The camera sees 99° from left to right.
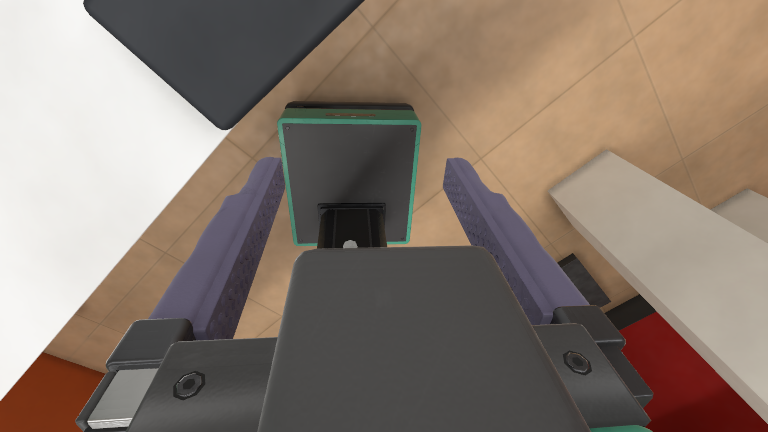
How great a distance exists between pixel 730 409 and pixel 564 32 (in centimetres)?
161.4

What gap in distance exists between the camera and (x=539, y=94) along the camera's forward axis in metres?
1.144

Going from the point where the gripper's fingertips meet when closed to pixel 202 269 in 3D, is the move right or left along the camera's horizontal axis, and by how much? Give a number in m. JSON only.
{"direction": "left", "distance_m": 0.041}

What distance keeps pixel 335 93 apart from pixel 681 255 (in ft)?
3.648

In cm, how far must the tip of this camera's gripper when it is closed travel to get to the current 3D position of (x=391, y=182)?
84.7

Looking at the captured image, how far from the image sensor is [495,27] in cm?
101.8

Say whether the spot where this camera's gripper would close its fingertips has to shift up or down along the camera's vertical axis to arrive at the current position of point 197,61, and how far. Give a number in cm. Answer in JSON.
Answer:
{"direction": "up", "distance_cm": 11.3}

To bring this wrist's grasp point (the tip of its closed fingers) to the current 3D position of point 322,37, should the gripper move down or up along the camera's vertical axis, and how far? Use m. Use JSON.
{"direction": "up", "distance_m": 0.135}

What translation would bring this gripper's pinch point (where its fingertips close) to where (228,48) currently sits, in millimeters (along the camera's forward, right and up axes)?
(117, -125, 123)

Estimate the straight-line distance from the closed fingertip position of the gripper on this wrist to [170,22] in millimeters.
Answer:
239

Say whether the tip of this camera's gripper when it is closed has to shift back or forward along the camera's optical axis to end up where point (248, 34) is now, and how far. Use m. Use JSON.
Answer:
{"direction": "forward", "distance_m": 0.113}

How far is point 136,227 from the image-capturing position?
441 millimetres

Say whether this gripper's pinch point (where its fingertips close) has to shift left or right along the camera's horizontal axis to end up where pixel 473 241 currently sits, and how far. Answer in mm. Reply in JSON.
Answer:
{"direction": "right", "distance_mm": 45}

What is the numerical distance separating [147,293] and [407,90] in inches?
56.40

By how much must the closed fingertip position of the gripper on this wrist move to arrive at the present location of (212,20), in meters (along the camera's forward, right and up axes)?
(0.105, -0.132, 0.140)

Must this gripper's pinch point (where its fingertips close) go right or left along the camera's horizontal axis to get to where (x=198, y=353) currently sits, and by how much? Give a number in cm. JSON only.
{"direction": "left", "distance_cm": 2.4}

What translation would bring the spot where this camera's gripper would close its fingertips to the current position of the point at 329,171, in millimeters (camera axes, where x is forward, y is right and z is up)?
(805, -152, 109)

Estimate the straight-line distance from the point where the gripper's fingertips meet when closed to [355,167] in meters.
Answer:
0.818

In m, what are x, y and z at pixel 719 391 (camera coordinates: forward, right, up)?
(1.375, 1.401, -0.733)

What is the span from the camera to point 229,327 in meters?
0.090
